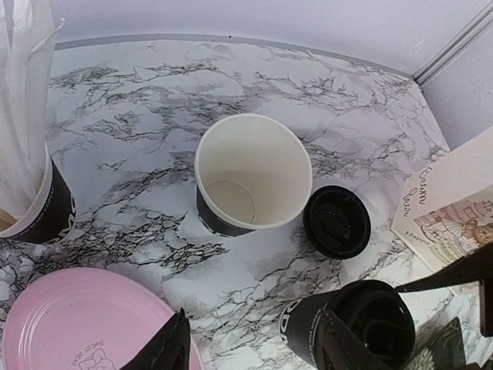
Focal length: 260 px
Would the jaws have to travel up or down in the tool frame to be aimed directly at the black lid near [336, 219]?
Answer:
In the gripper frame, the vertical direction toward the black lid near [336, 219] is down.
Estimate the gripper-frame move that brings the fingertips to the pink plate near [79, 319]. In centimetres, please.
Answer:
Approximately 16.3 cm left, 10.2 cm down and 5.7 cm forward.
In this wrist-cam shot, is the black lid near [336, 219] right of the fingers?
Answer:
Yes.
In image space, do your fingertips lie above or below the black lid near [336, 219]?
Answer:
The fingertips appear below the black lid near [336, 219] in the 2D image.
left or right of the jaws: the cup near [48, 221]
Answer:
Left, no doubt.
